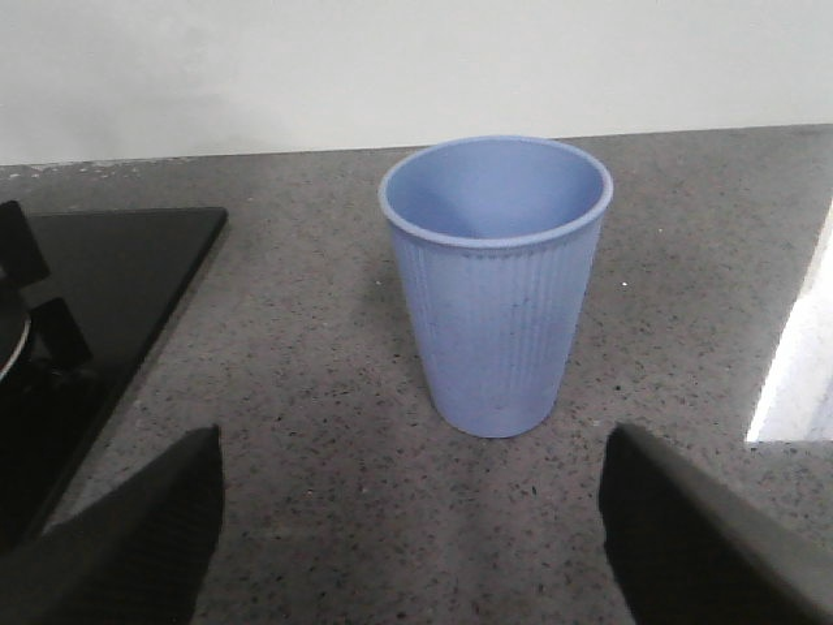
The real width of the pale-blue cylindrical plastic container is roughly 68 mm.
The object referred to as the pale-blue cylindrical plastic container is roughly 116 mm long.
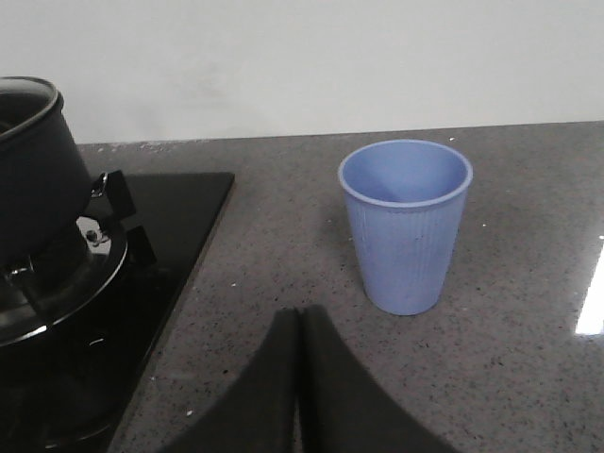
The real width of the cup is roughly 68 mm.
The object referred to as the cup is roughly 117 mm long.
